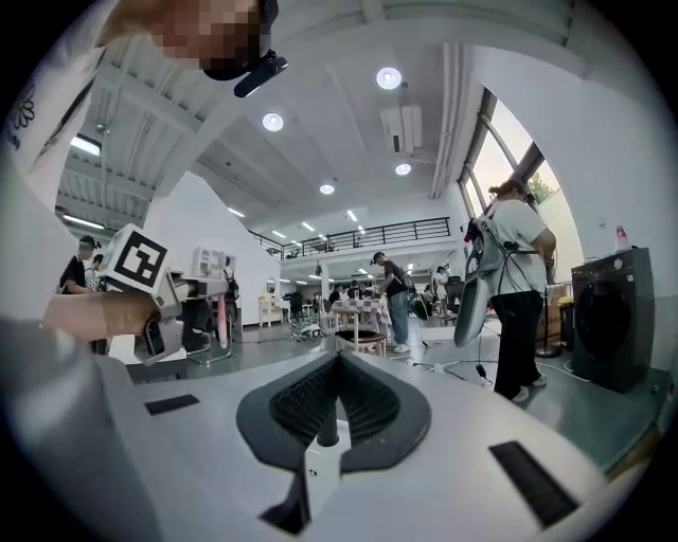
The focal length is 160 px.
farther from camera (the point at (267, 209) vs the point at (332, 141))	point at (267, 209)
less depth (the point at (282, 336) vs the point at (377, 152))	point at (282, 336)
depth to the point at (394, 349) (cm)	203
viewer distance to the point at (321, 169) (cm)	559
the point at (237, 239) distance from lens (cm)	371
